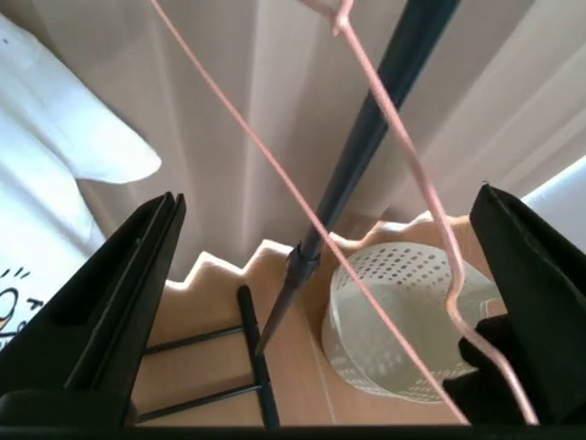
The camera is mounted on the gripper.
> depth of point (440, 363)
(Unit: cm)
114.4
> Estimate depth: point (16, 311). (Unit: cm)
47.7
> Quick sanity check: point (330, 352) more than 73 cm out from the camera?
yes
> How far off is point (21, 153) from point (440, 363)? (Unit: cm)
112.8
